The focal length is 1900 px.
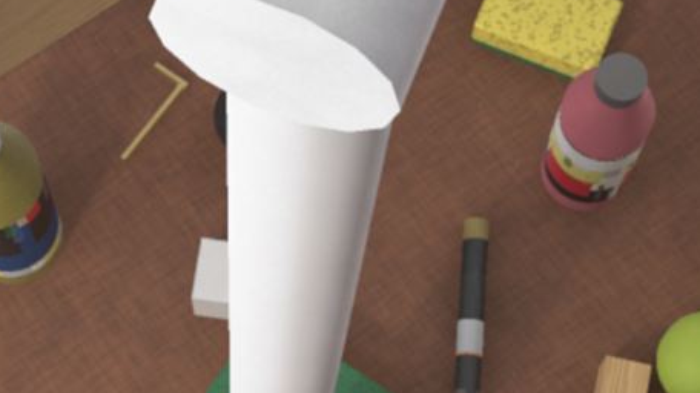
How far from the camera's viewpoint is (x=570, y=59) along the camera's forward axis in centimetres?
125.4

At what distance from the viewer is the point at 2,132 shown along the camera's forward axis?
1.094 meters

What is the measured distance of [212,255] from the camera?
46.81 inches

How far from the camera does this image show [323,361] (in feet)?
2.243

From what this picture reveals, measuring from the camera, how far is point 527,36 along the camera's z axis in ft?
4.130

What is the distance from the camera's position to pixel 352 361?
3.969 ft

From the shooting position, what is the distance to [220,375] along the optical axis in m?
1.171

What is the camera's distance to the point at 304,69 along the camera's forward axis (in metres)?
0.396
